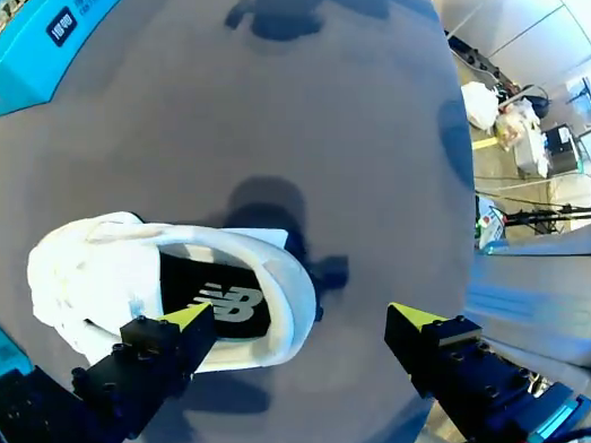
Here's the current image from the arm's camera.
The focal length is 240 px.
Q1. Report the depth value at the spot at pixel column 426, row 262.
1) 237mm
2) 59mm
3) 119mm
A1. 1) 237mm

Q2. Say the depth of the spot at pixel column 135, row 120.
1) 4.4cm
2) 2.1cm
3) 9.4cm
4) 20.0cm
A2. 4) 20.0cm

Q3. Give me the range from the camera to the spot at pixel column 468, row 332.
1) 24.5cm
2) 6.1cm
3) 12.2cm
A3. 2) 6.1cm

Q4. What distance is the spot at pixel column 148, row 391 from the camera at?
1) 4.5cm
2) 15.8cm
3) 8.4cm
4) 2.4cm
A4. 1) 4.5cm

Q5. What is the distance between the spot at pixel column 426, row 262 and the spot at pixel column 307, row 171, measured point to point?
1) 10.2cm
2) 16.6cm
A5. 2) 16.6cm

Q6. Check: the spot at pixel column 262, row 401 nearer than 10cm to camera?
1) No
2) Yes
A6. 1) No

